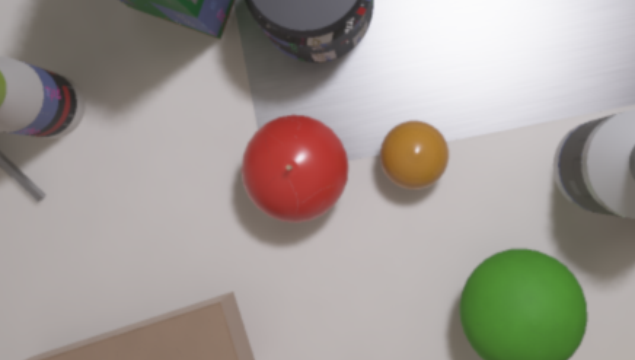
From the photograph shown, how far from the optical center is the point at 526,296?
0.458 meters

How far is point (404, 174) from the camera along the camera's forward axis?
495mm

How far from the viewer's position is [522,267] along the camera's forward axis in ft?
1.538

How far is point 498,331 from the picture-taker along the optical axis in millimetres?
462

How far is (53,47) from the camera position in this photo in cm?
54.9

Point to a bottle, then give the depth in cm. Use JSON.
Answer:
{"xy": [13, 96], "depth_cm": 45.2}

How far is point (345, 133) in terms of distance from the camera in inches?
21.07

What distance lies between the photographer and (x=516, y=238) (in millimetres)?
528

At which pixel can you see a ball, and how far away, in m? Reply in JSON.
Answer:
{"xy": [523, 312], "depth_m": 0.456}

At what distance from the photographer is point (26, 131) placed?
49.2 centimetres
